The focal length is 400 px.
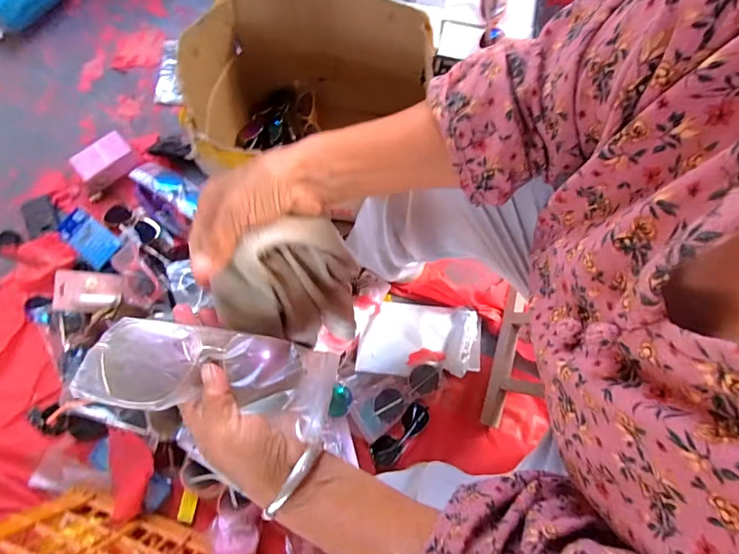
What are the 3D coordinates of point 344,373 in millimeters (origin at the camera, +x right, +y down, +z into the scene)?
(-47, 178, 735)

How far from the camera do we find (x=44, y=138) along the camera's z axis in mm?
864

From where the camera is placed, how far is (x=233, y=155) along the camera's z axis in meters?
0.583

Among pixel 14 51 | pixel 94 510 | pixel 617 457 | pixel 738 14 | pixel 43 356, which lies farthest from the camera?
pixel 14 51

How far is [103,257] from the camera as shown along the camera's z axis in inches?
30.82

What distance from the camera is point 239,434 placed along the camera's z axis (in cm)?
26.3

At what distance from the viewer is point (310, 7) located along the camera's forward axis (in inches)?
26.70

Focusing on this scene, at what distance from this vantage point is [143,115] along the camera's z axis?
0.869 meters

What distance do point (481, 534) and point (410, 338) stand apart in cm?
48.0

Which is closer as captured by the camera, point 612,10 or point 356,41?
point 612,10

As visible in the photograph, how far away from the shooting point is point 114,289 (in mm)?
765

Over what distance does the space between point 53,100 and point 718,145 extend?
1.165 meters

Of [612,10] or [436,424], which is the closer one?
[612,10]

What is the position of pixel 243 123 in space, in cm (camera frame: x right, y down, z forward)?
(-27.4, -33.3, 86.4)

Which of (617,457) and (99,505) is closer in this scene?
(617,457)

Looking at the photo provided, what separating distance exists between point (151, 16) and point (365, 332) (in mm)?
883

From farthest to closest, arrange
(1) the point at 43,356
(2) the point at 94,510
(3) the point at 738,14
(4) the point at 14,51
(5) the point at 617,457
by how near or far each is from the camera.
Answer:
(4) the point at 14,51 → (1) the point at 43,356 → (2) the point at 94,510 → (5) the point at 617,457 → (3) the point at 738,14

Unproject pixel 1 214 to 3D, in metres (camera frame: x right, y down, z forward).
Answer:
(-0.760, -0.129, 0.822)

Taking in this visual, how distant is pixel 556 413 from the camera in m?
0.271

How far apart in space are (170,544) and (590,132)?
2.716 feet

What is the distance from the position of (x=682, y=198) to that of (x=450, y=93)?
0.615ft

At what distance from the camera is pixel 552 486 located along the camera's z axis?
306mm

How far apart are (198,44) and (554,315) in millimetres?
682
